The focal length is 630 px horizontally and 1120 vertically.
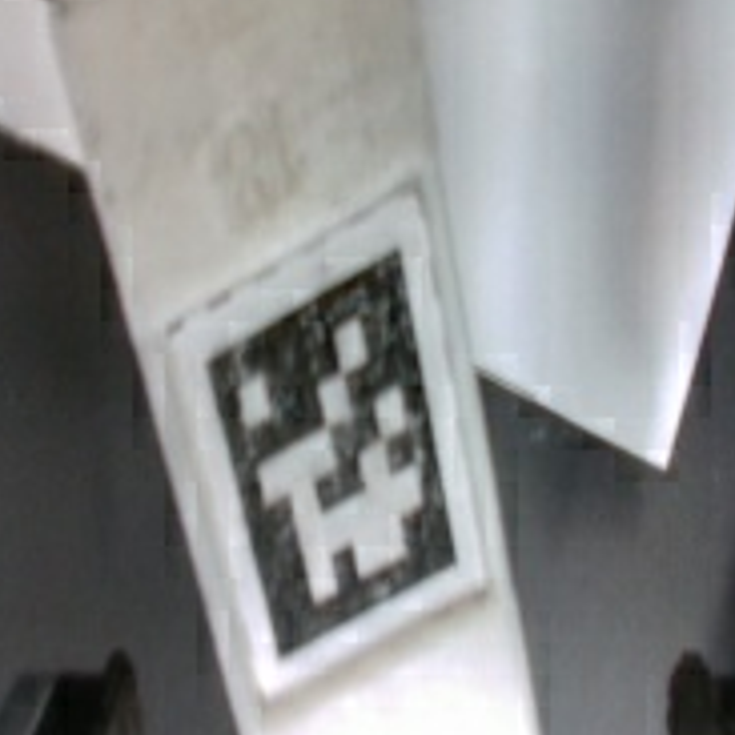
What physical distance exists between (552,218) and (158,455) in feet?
0.20

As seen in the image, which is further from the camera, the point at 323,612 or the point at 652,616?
the point at 652,616

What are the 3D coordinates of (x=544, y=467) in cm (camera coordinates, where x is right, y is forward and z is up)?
(2.7, 9.7, -0.9)

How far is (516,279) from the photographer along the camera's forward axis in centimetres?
9.1

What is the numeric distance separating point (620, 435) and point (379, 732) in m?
0.05

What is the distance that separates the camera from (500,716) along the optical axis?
0.223ft

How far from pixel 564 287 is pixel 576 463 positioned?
16mm

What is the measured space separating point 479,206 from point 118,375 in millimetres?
54

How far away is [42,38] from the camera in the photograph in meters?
0.08

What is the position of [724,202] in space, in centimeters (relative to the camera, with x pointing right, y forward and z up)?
(5.0, 9.0, 1.3)

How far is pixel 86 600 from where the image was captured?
0.10 m

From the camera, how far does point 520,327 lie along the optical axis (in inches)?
3.65

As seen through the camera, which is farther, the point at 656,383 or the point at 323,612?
the point at 656,383

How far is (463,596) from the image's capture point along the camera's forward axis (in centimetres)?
6.6

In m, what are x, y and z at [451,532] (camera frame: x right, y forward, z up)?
(0.009, 0.064, -0.009)

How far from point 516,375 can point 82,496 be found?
0.07 meters

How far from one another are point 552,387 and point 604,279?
11 mm

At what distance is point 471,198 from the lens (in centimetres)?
8.9

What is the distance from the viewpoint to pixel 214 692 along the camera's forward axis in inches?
4.05

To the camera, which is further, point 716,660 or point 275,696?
point 716,660

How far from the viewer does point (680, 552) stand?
0.327 feet
